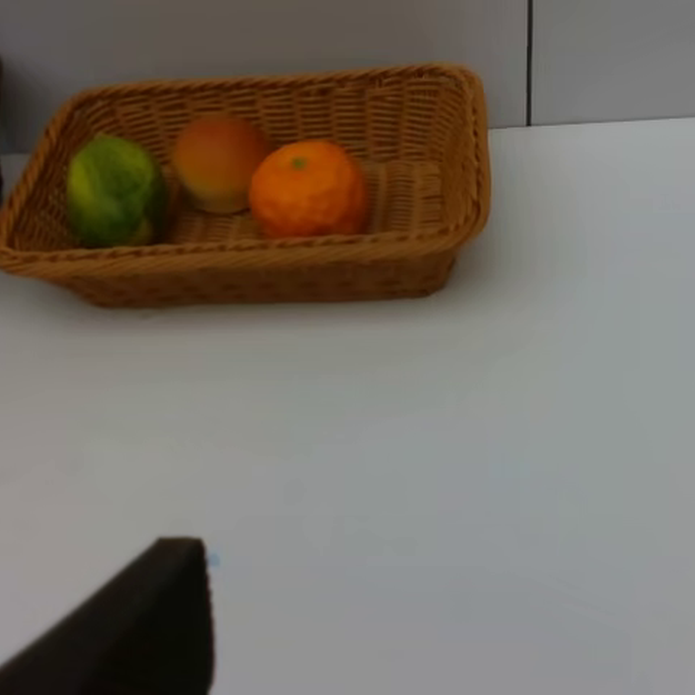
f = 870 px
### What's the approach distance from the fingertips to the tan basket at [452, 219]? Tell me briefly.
Approximately 43.2cm.

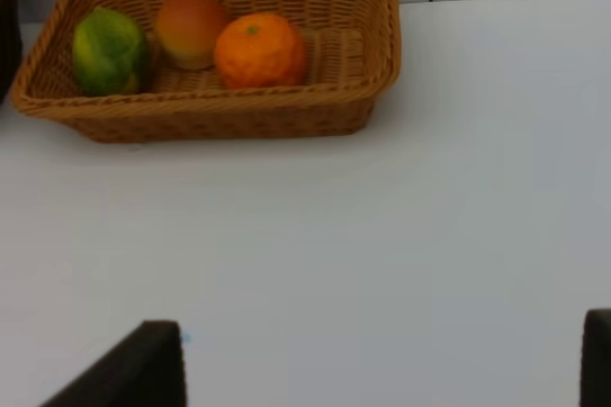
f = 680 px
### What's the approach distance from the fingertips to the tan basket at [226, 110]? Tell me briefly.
Approximately 38.2cm.

